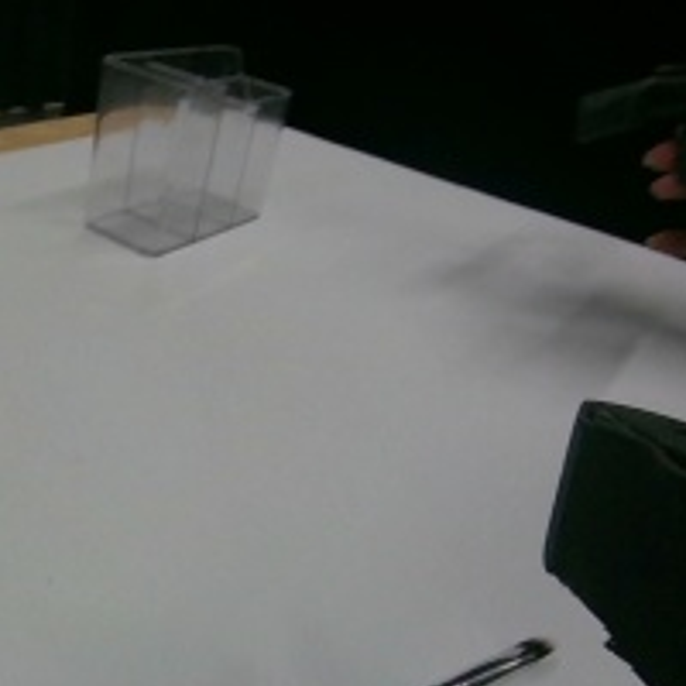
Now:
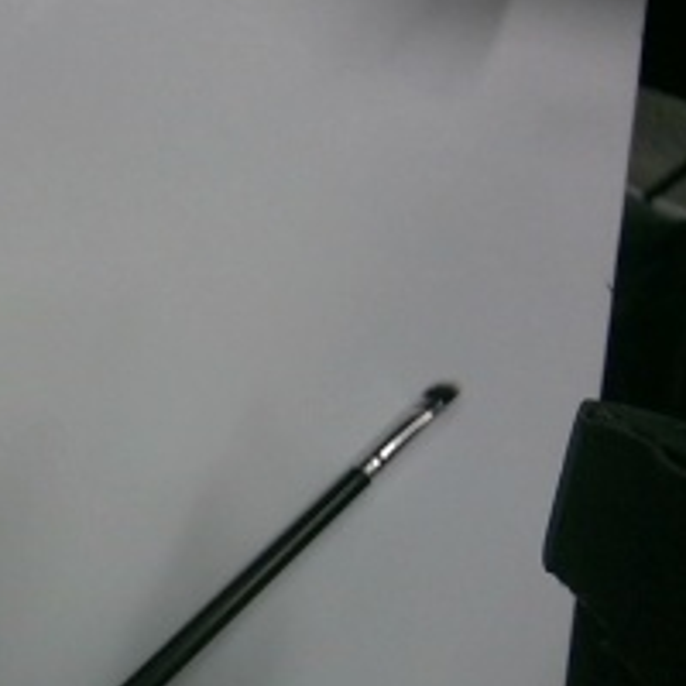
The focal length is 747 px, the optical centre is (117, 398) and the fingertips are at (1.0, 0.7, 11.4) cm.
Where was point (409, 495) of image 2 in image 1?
out of view
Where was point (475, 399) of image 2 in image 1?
[572, 662]
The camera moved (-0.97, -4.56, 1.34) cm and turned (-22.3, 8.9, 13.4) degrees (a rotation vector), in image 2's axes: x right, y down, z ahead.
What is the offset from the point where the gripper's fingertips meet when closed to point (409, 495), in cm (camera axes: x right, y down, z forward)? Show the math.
In image 1: out of view, so can't triangulate
Depth ≈ 22.5 cm
Right of the camera = (x − centre x) × depth / focal length = (409 − 117) × 22.5 / 747 = 8.8 cm
Down from the camera = (y − centre y) × depth / focal length = (495 − 398) × 22.5 / 747 = 2.9 cm
From the fingertips = (right, down, depth) − fingertips = (8.8, 2.9, 22.5) − (1.0, 0.7, 11.4) = (7.8, 2.2, 11.1) cm
Would the fingertips close on that exact spot? no
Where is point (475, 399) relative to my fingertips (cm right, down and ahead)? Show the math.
In image 1: (572, 662)
Lens distortion: small
Corrected for the turn = (572, 662) rotated by (22.3, -8.9, -13.4) degrees = (425, 268)
Shift in y = 268 − 399 = -131 px
Pixels from centre = 268 − 398 = -130 px
Depth = (focal length × move down − pixels from centre × move ahead) / shift = (747 × (-4.56) − (-130) × 1.34) / (-131) = (-3406.32 − (-174.2)) / (-131) = -3232.12 / (-131) = 24.7 cm
Right of the camera = (x − centre x) × depth / focal length = (475 − 117) × 24.7 / 747 = 11.8 cm
Down from the camera = (y − centre y) × depth / focal length = (399 − 398) × 24.7 / 747 = 0.0 cm
From the fingertips = (right, down, depth) − fingertips = (11.8, 0.0, 24.7) − (1.0, 0.7, 11.4) = (10.8, -0.7, 13.3) cm
Would the fingertips close on that exact spot? no
